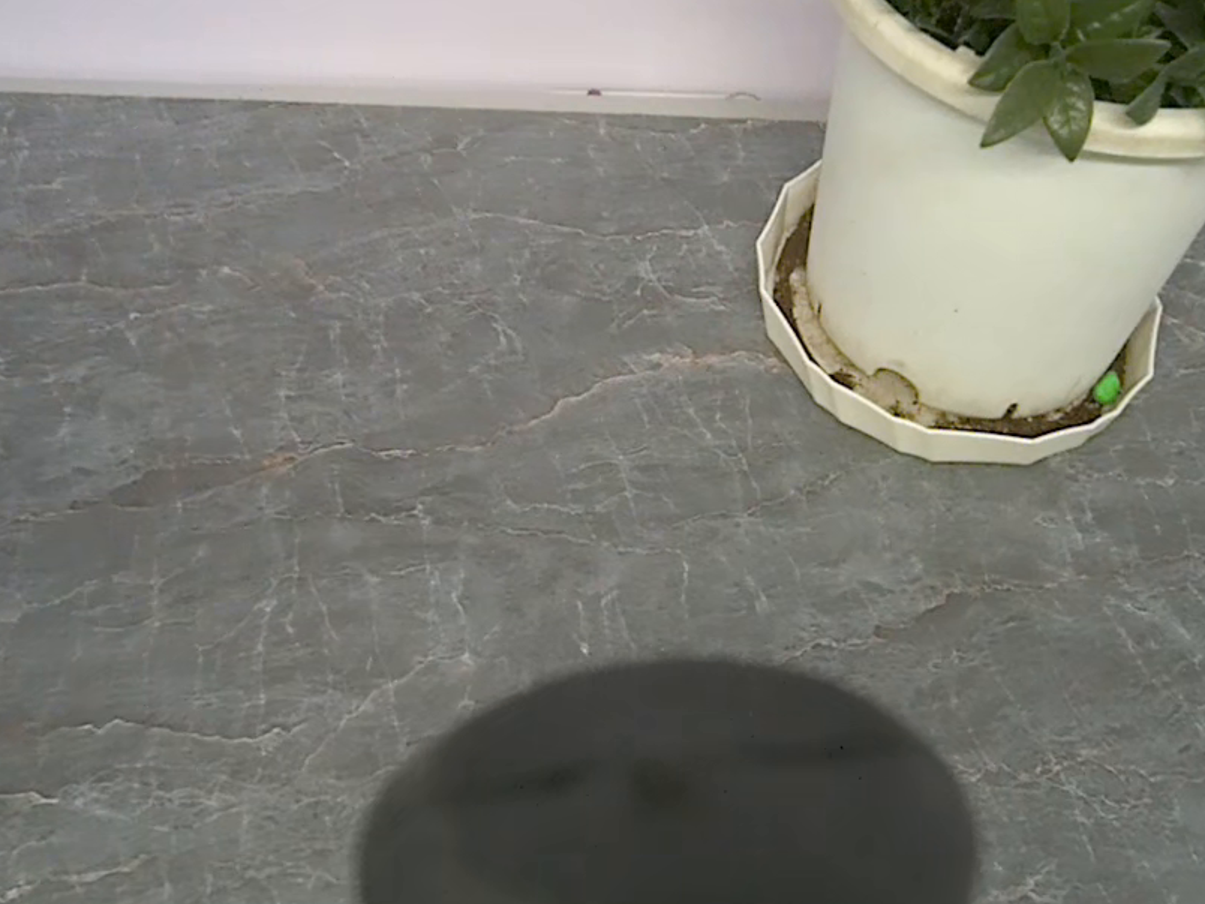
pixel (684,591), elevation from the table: 0.0 centimeters
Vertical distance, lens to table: 30.3 centimeters
